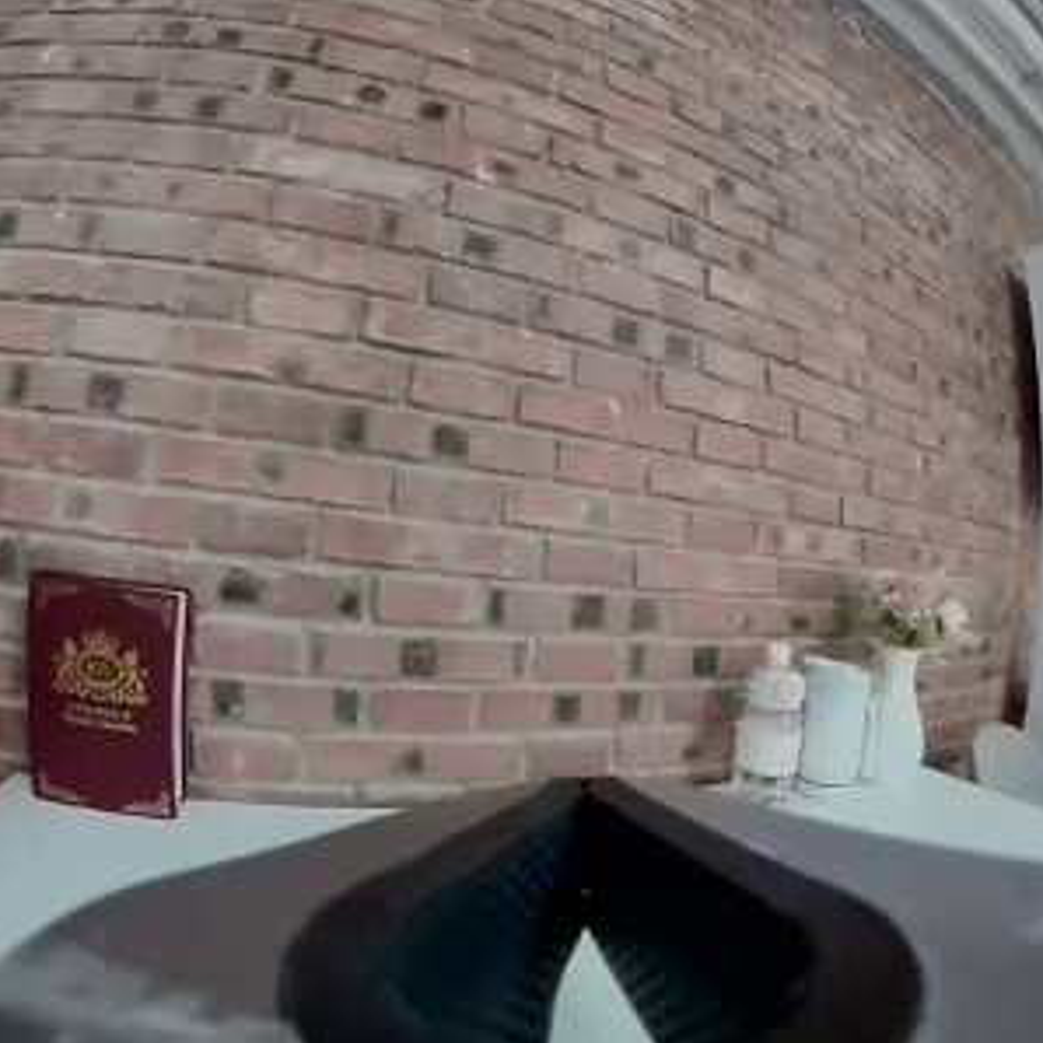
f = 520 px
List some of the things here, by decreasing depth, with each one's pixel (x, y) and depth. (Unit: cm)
1. white flower vase: [894, 754]; 63.4 cm
2. white canister: [838, 694]; 60.8 cm
3. white canister: [768, 747]; 57.8 cm

